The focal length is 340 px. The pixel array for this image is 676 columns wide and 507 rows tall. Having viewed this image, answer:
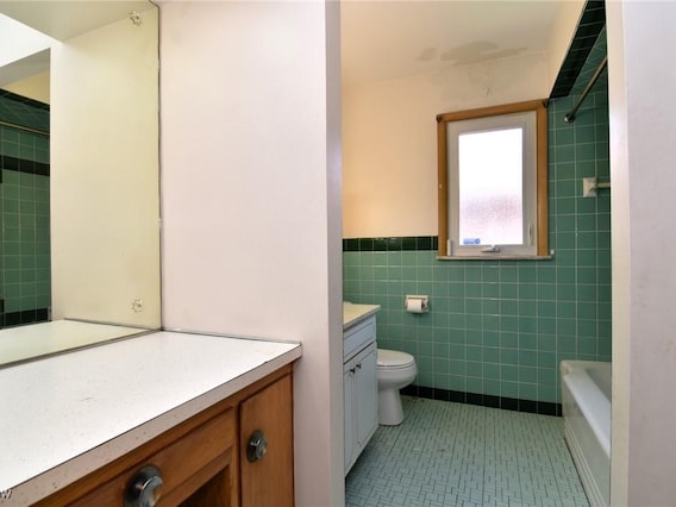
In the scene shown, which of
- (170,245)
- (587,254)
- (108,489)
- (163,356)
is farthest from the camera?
(587,254)

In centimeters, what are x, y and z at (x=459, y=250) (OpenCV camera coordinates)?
(89, -2, 256)

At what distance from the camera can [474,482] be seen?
5.49ft

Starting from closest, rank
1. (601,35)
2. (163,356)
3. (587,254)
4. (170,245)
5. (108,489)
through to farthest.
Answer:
(108,489)
(163,356)
(170,245)
(601,35)
(587,254)

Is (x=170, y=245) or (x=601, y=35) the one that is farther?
(x=601, y=35)

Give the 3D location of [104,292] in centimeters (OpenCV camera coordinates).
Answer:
(-84, 14, 120)

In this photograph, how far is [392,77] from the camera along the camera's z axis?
2.70 m

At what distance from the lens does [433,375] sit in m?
2.61

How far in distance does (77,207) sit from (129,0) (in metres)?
0.77

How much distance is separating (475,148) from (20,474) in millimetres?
2743

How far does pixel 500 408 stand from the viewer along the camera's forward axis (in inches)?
96.2

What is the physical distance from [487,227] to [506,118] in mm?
771

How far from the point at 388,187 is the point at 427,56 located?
933 mm

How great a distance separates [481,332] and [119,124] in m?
2.45

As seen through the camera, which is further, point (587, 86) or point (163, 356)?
point (587, 86)

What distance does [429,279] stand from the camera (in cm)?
261

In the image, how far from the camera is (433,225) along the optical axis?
8.58 ft

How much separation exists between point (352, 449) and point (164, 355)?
41.0 inches

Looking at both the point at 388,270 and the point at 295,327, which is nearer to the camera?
the point at 295,327

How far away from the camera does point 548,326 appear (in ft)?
7.72

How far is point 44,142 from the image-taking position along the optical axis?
992mm

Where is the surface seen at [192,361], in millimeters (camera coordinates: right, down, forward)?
(-382, 281, 883)

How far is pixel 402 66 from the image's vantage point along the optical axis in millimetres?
2523
